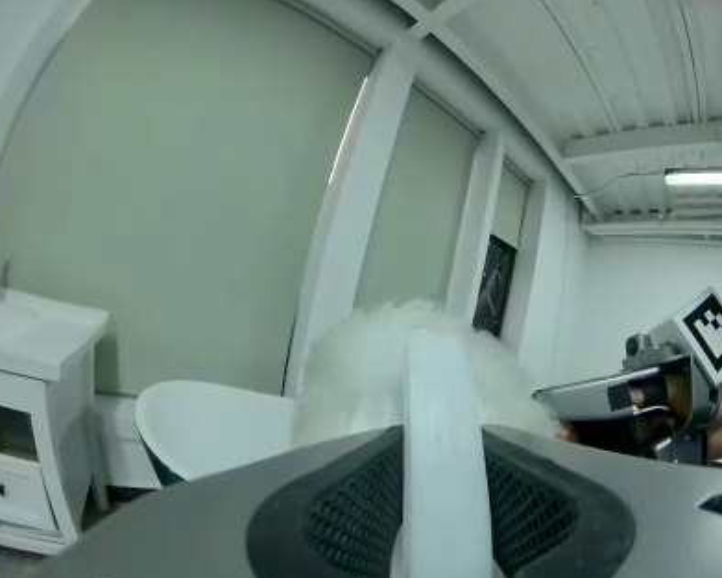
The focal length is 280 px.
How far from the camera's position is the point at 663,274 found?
76.54 inches

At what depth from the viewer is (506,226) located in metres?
2.147

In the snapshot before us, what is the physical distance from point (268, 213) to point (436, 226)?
3.352ft

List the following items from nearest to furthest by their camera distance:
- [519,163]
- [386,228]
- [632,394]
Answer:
[632,394] → [386,228] → [519,163]

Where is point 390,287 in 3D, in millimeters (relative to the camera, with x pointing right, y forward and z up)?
(168, 1616, 11)

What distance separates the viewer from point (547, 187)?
6.925 feet

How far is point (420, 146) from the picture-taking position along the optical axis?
1.620 metres

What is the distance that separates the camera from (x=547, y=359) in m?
2.332

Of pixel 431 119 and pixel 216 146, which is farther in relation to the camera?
pixel 431 119

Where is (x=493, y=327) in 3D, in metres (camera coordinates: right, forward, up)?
(1.163, 2.263, -0.348)

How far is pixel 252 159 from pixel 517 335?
7.389 feet

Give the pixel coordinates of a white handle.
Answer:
[442, 486]

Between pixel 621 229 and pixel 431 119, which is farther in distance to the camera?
pixel 621 229

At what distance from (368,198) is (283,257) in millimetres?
489

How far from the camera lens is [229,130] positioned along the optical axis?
44.37 inches

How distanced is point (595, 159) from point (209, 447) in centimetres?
301.5

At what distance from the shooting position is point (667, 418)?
0.128 meters

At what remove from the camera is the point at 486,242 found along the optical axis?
1729 millimetres
